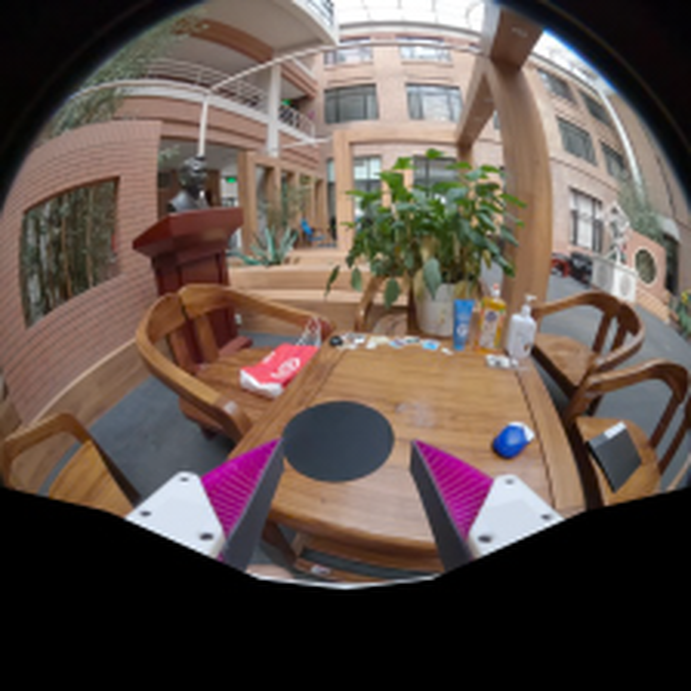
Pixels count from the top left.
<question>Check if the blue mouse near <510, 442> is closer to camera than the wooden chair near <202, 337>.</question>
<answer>Yes.</answer>
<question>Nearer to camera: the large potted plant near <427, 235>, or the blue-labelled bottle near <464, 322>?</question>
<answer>The blue-labelled bottle.</answer>
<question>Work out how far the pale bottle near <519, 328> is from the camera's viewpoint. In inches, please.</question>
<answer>27.3 inches.</answer>
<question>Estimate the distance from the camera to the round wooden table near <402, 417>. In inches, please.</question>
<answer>21.4 inches.</answer>
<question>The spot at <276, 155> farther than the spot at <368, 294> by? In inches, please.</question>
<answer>149.7 inches.</answer>
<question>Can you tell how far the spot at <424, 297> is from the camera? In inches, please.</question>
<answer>47.1 inches.</answer>
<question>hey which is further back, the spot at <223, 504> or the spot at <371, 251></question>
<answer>The spot at <371, 251>.</answer>
